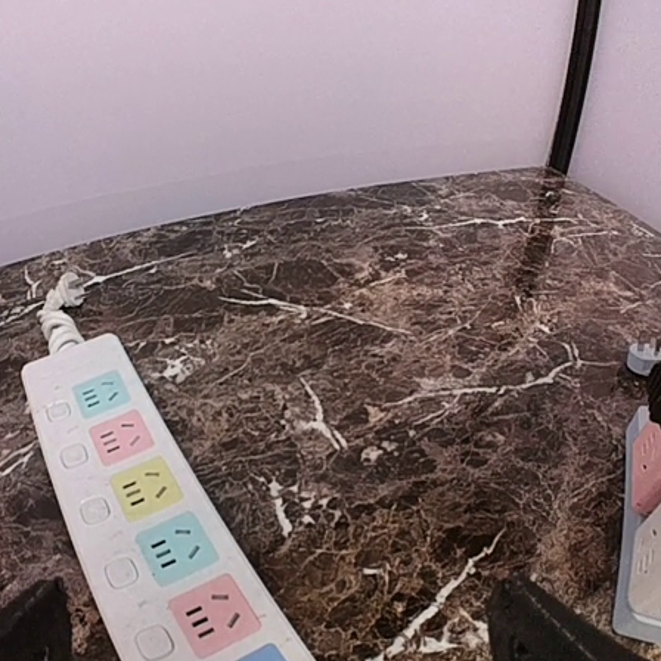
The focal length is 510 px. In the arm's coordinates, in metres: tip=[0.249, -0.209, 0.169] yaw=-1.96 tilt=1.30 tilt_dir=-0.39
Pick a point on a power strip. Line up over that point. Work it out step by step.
Power strip: pixel (146, 492)
Going straight down, the gripper lands: below the image
Offset right in the image ≈ -0.073 m
Offset up in the image ≈ 0.116 m
Image right, in the arm's axes = (cos(yaw), sin(yaw)) = (cos(-1.96), sin(-1.96)) = (-0.379, -0.925)
Image up, in the arm's axes = (-sin(yaw), cos(yaw)) = (0.925, -0.379)
Move = offset right × image right + offset up × image up = -0.073 × (-0.379, -0.925) + 0.116 × (0.925, -0.379) = (0.135, 0.024) m
New position = tip + move = (0.249, -0.209) + (0.135, 0.024) = (0.384, -0.185) m
Distance to move = √(0.135² + 0.024²) = 0.137 m
Lined up before the move (within 0.02 m)? 0.137 ≥ 0.02, so no
